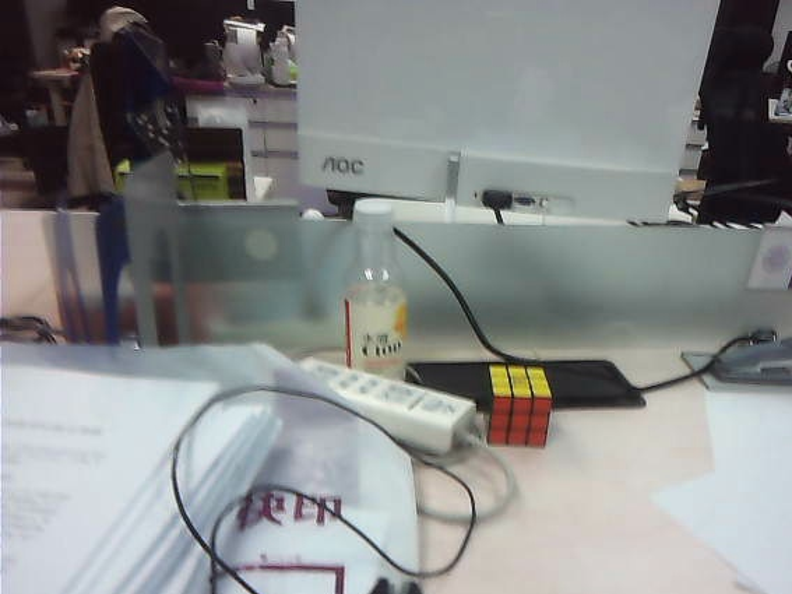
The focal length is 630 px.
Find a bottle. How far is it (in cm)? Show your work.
Location: (373, 297)
Opposite edges: (348, 289), (401, 289)
Size in pixels = 401 - 348 = 53 px
Actual size ≈ 5.4 cm
Depth = focal length × actual size / size in pixels = 630 × 5.4 / 53 = 64.2 cm
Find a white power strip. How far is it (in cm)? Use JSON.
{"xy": [426, 418], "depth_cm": 57.2}
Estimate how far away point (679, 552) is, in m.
0.51
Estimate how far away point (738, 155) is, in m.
2.41
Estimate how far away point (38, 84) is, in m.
3.75
